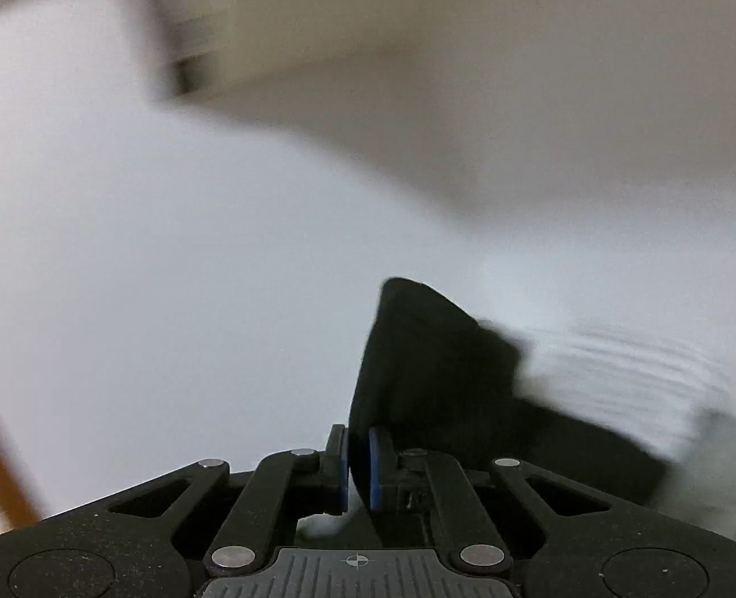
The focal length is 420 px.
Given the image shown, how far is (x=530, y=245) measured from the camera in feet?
1.369

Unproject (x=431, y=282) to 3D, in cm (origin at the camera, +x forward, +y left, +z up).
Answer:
(50.7, -7.7, 2.1)

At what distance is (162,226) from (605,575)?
469mm

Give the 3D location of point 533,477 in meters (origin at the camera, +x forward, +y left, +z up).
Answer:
(0.081, -0.036, -0.038)

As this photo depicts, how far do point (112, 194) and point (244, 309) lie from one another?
8.01 inches

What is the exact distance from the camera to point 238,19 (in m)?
0.300

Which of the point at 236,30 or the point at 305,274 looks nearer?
the point at 236,30

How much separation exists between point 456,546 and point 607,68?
0.333 metres

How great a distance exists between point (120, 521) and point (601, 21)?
0.370 m

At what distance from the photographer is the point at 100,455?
37.3 centimetres

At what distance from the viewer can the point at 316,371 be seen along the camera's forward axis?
1.508 ft

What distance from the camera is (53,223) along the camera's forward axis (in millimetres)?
374

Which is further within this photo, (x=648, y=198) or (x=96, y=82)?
(x=96, y=82)

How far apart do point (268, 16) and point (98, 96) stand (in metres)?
0.242

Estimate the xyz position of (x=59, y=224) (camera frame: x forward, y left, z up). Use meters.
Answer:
(0.377, 0.344, 0.092)

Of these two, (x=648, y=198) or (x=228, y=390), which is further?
(x=228, y=390)

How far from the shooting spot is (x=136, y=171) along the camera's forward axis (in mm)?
407

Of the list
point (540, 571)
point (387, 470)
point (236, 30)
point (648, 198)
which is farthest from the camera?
point (236, 30)

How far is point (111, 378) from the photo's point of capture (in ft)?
1.273

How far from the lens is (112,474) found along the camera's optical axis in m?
0.375

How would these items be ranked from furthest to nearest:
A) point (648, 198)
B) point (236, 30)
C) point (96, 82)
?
point (96, 82)
point (236, 30)
point (648, 198)

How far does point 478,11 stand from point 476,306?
1.142 ft

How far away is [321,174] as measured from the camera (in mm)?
473
